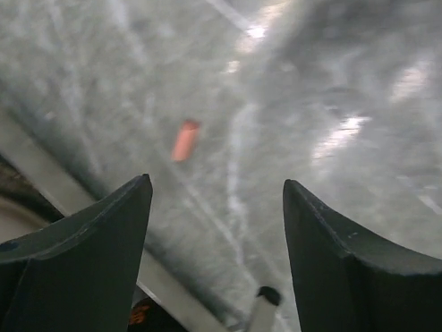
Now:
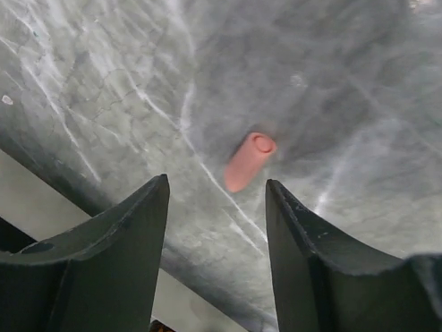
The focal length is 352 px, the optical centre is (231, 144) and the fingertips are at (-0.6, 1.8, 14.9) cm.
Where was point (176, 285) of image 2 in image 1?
[147, 262]
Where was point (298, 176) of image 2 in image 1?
[216, 150]
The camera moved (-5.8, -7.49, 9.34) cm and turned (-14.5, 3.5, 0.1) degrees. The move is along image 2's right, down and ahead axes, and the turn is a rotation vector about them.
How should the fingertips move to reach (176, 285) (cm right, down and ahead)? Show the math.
Same point in image 1: (147, 262)
Lens distortion: small
Without the rotation = (147, 262) rotated by (14.5, -3.5, -0.1) degrees = (129, 170)
Disparity in y = 170 − 285 = -115 px
Pixels from centre = 170 − 144 = 26 px
Depth = (focal length × move down − pixels from centre × move ahead) ÷ disparity = (352 × (-7.49) − 26 × 9.34) ÷ (-115) = (-2636.48 − 242.84) ÷ (-115) = -2879.32 ÷ (-115) = 25.0 cm
Right of the camera = (x − centre x) × depth ÷ focal length = (176 − 231) × 25.0 ÷ 352 = -3.9 cm
Down from the camera = (y − centre y) × depth ÷ focal length = (285 − 144) × 25.0 ÷ 352 = 10.0 cm
Offset = (right, down, depth) − fingertips = (-3.9, 10.0, 25.0) − (-0.6, 1.8, 14.9) = (-3.3, 8.2, 10.1) cm
Would closing now pinch that exact spot? no
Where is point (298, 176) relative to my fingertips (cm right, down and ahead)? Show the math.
Same point in image 1: (216, 150)
Lens distortion: small
Without the rotation = (216, 150) rotated by (14.5, -3.5, -0.1) degrees = (193, 59)
Disparity in y = 59 − 176 = -117 px
Pixels from centre = 59 − 144 = -85 px
Depth = (focal length × move down − pixels from centre × move ahead) ÷ disparity = (352 × (-7.49) − (-85) × 9.34) ÷ (-117) = (-2636.48 − (-793.9)) ÷ (-117) = -1842.58 ÷ (-117) = 15.7 cm
Right of the camera = (x − centre x) × depth ÷ focal length = (298 − 231) × 15.7 ÷ 352 = 3.0 cm
Down from the camera = (y − centre y) × depth ÷ focal length = (176 − 144) × 15.7 ÷ 352 = 1.4 cm
Offset = (right, down, depth) − fingertips = (3.0, 1.4, 15.7) − (-0.6, 1.8, 14.9) = (3.6, -0.4, 0.8) cm
Would closing now pinch that exact spot? maybe
